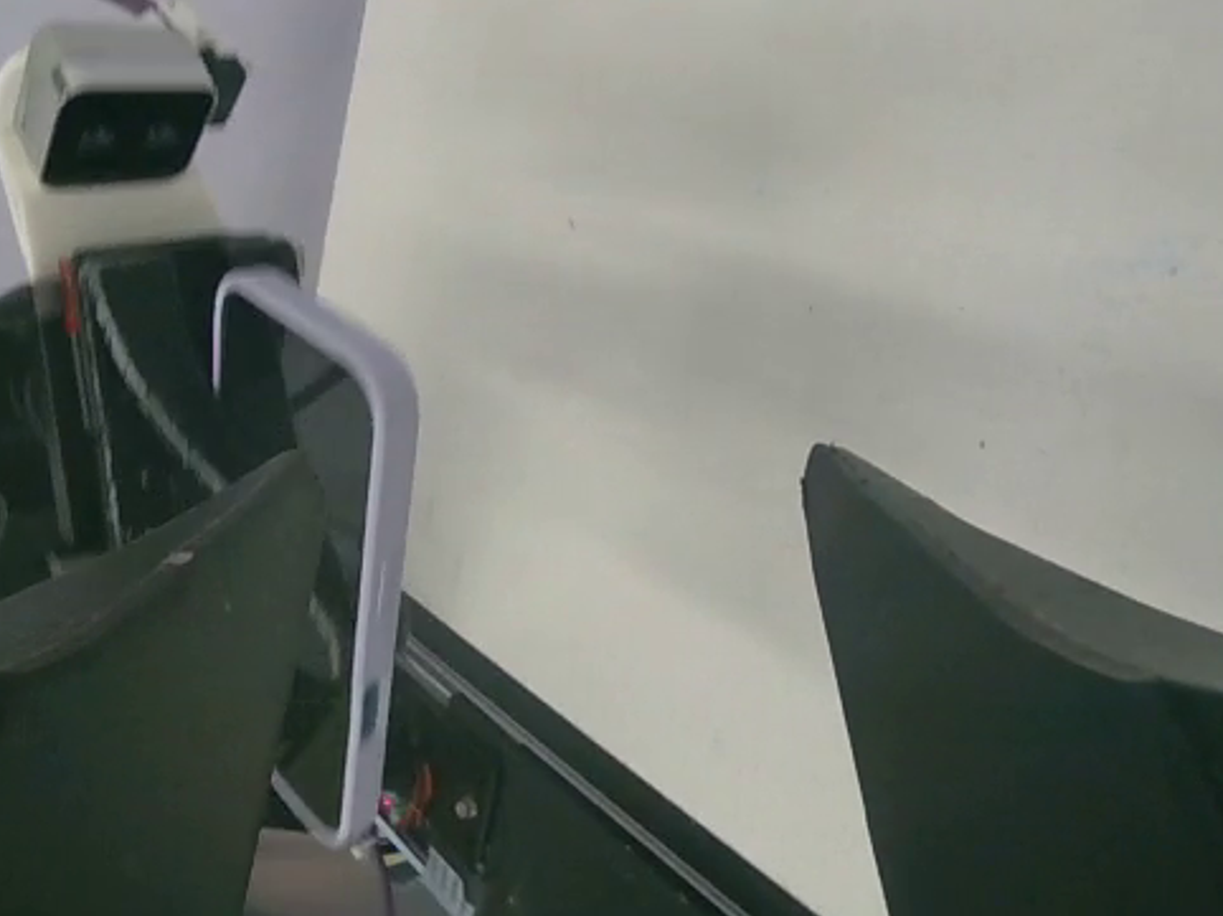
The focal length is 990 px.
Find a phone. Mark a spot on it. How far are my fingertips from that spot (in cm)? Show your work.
Where the fingertips would meet: pixel (562, 468), depth ~ 14.9 cm
Phone: pixel (290, 356), depth ~ 24.6 cm
Forward = object depth - fingertip depth = 24.6 - 14.9 = 9.7 cm
Right of the fingertips ~ -6.9 cm
Down from the fingertips ~ -1.6 cm
Total distance = sqrt(forward**2 + right**2 + down**2) = sqrt(9.7**2 + (-6.9)**2 + (-1.6)**2) = 12.0 cm
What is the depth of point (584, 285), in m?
0.565
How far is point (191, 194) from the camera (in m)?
0.289
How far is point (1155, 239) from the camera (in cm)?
34.6
